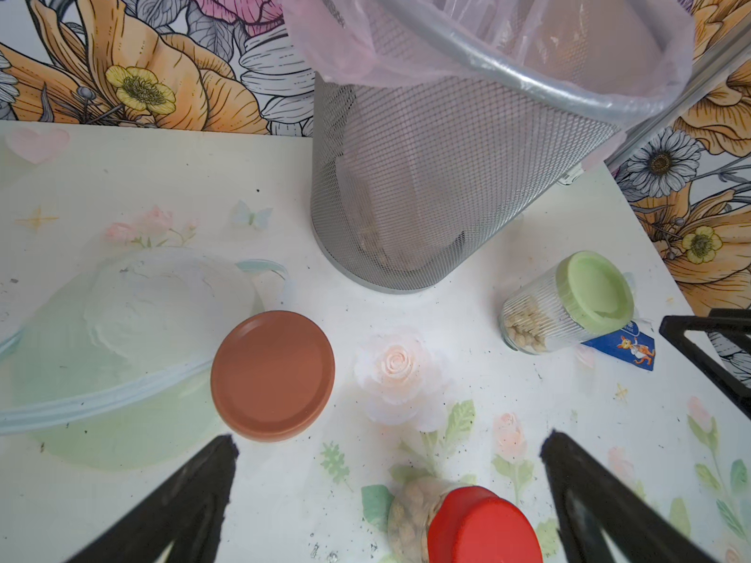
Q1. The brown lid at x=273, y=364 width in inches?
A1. 3 inches, roughly.

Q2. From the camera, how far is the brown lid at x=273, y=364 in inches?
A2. Approximately 9 inches.

